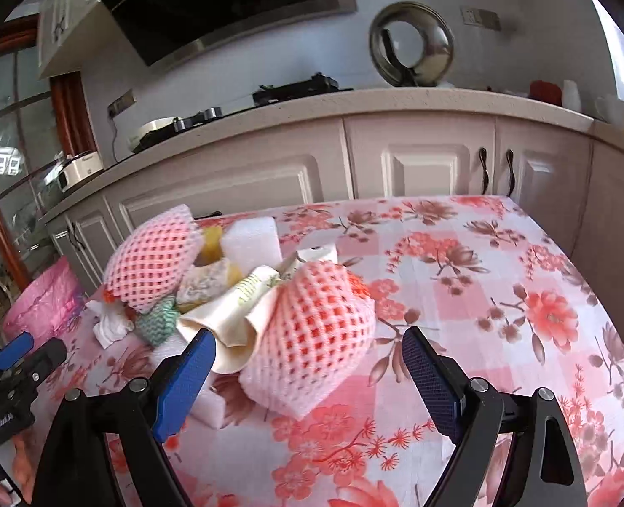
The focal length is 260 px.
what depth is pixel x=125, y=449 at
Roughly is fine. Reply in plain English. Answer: From the lens, pixel x=125, y=449 is about 4 centimetres away.
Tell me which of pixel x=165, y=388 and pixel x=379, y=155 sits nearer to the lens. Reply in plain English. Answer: Comparing pixel x=165, y=388 and pixel x=379, y=155, the smaller distance from the camera belongs to pixel x=165, y=388.
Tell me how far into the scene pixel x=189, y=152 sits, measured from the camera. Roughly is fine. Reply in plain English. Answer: Along the camera's viewing axis, pixel x=189, y=152 is 50 centimetres out.
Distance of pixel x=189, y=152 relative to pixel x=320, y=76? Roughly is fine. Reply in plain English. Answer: The real-world distance between pixel x=320, y=76 and pixel x=189, y=152 is approximately 37 centimetres.
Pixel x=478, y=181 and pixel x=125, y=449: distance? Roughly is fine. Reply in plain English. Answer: Pixel x=125, y=449 lies at a distance from pixel x=478, y=181 of about 57 centimetres.
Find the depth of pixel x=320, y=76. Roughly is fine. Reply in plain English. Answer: Pixel x=320, y=76 appears at a camera distance of 55 centimetres.
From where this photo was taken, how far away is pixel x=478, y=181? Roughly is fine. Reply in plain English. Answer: Along the camera's viewing axis, pixel x=478, y=181 is 42 centimetres out.
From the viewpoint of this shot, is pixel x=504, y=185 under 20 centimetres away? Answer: no
